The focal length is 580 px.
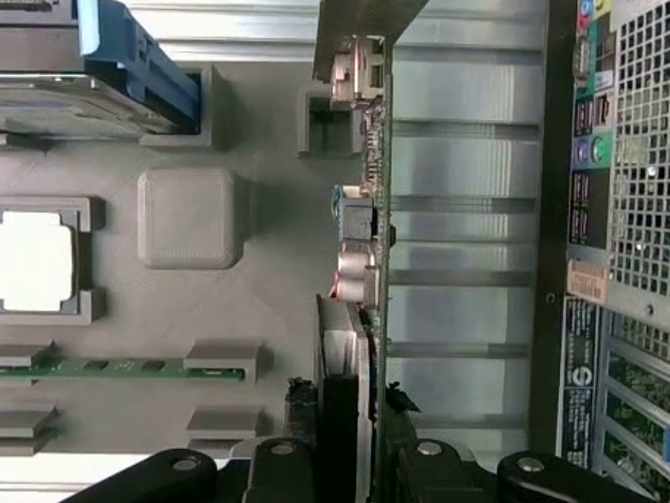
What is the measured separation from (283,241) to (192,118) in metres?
0.08

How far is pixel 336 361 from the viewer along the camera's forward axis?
136 mm

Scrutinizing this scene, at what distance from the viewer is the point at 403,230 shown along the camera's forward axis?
313 millimetres

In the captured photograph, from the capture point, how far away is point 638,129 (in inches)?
9.48

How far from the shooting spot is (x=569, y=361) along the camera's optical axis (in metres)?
0.30

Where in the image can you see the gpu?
(367, 207)

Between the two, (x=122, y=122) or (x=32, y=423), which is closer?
(x=122, y=122)

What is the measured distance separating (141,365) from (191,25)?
17.9cm

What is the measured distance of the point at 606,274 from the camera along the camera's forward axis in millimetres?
261

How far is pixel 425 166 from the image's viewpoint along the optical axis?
31.0 cm

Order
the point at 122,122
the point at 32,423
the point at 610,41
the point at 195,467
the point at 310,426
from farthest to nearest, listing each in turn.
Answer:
the point at 32,423
the point at 610,41
the point at 122,122
the point at 310,426
the point at 195,467

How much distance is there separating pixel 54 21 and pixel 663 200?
0.21 meters

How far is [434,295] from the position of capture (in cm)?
31.7

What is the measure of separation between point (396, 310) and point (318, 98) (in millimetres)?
123

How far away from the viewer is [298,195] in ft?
0.99

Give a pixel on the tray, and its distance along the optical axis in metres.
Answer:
(269,311), 0.309 metres

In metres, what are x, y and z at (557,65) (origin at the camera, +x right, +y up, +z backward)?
(0.112, 0.094, -0.288)

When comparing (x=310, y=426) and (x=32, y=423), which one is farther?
(x=32, y=423)

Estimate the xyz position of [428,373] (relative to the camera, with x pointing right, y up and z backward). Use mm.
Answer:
(51, -67, -321)
